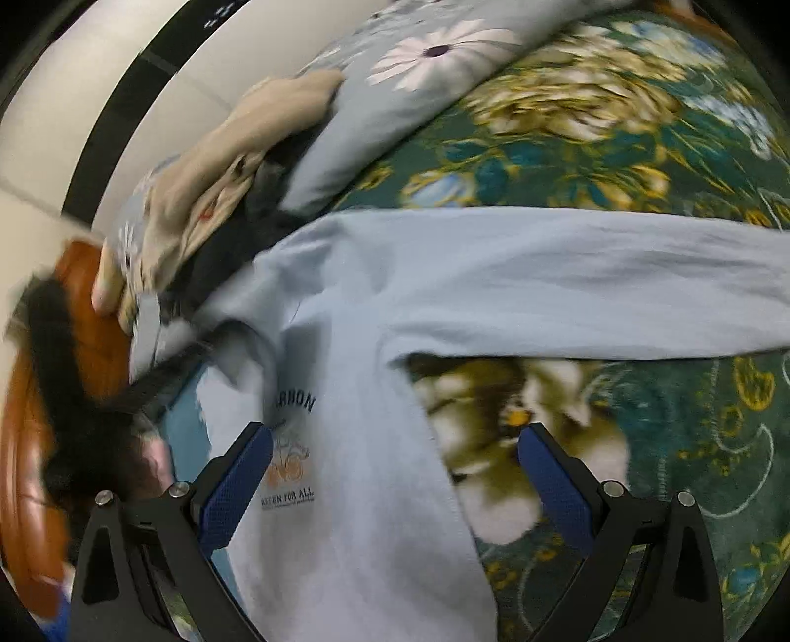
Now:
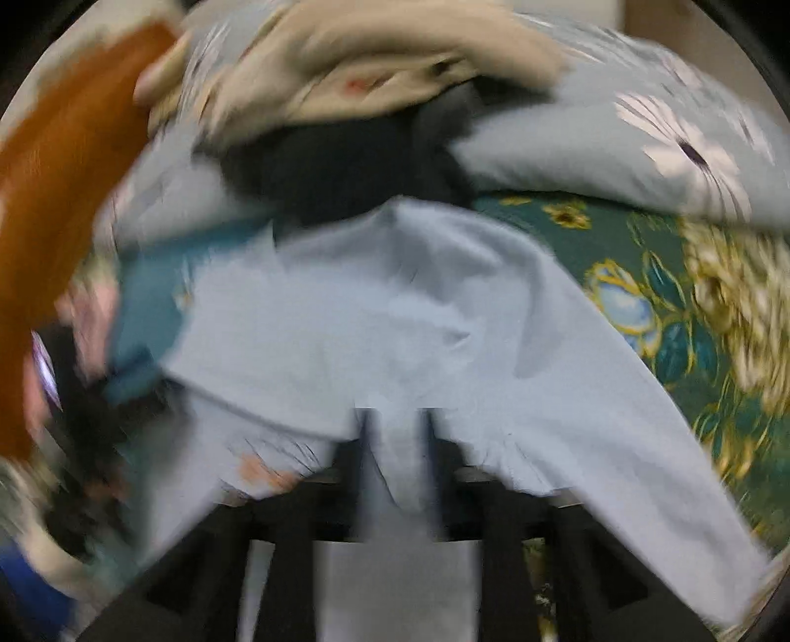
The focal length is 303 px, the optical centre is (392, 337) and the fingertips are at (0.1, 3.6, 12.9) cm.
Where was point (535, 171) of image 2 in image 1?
[336, 172]
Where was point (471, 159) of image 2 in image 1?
[297, 200]
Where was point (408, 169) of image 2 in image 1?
[253, 238]
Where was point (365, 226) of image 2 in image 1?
[257, 284]
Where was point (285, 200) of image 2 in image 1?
[212, 301]
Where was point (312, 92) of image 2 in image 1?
[188, 233]
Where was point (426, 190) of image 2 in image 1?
[270, 240]
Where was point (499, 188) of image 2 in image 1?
[328, 201]
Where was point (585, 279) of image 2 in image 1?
[398, 202]
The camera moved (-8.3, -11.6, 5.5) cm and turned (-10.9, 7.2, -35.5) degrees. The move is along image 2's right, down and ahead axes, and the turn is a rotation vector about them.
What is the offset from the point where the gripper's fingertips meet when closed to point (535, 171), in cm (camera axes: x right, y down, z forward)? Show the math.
Match in image 1: (336, 172)
Lens distortion: too large to triangulate
Depth: about 21.2 cm
Right of the camera: about 12.4 cm
Down from the camera: about -14.4 cm
Offset = (right, down, depth) - fingertips = (12.4, -14.4, 21.2) - (0.1, 3.6, 12.9) = (12.3, -18.0, 8.3) cm
Between the fingers? no
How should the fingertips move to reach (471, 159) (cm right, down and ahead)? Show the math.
Match in image 1: (297, 200)
Lens distortion: too large to triangulate
Depth: about 22.1 cm
Right of the camera: about 6.8 cm
Down from the camera: about -15.3 cm
Offset = (right, down, depth) - fingertips = (6.8, -15.3, 22.1) - (0.1, 3.6, 12.9) = (6.7, -18.9, 9.2) cm
Between the fingers? no
